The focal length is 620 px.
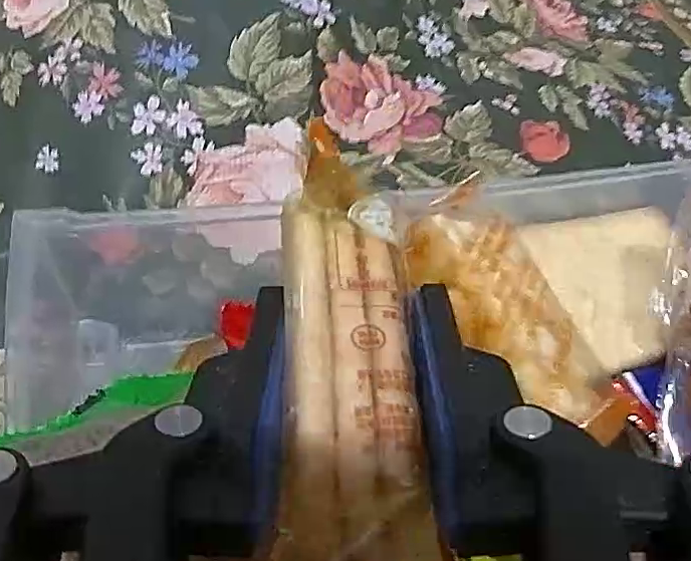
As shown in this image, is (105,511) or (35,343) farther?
(35,343)

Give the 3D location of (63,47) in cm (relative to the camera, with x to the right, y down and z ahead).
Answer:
(-11.8, -9.1, 22.3)

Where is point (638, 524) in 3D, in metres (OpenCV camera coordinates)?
(0.036, 0.033, 0.068)

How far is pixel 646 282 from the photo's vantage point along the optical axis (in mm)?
176

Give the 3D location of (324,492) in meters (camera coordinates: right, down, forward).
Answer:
(-0.004, 0.036, 0.101)

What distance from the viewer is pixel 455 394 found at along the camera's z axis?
0.089 metres

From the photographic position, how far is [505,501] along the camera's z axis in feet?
0.239

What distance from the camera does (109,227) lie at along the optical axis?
0.142m

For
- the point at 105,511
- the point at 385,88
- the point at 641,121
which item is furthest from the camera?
the point at 641,121

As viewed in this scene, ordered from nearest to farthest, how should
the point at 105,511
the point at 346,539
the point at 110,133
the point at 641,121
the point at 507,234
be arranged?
the point at 105,511 < the point at 346,539 < the point at 507,234 < the point at 110,133 < the point at 641,121

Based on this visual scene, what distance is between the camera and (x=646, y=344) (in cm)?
16.2

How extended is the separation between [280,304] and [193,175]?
0.136 metres

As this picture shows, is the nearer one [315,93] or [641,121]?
[315,93]

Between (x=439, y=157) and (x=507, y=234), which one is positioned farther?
(x=439, y=157)

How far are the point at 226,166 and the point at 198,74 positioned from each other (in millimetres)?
44

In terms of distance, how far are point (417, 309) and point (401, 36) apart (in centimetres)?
21.6

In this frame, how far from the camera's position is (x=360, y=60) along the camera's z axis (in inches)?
10.51

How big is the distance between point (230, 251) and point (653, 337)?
4.78 inches

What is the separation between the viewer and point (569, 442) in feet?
0.253

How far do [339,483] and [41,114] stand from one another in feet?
0.619

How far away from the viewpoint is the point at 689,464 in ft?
0.229

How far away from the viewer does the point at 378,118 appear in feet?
0.841

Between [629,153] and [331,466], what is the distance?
0.812 ft
